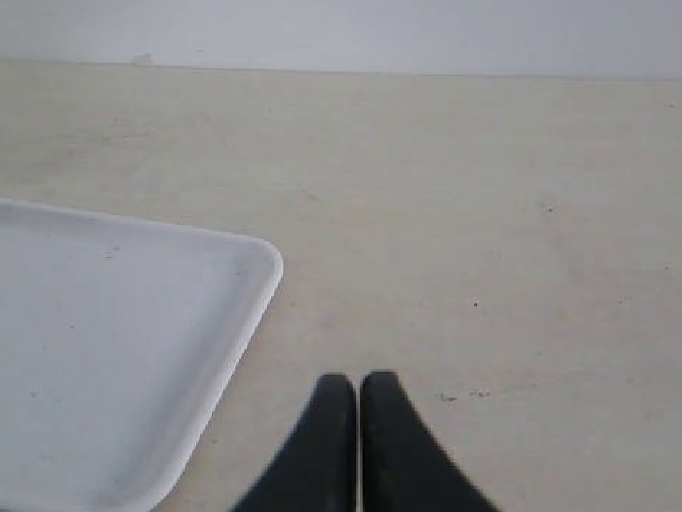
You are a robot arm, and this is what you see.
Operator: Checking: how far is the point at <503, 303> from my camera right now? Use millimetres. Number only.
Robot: 401
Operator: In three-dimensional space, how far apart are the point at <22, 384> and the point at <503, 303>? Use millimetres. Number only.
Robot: 253
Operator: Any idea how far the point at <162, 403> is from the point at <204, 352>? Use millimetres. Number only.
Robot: 36
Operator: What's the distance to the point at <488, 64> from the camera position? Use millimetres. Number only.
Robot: 646
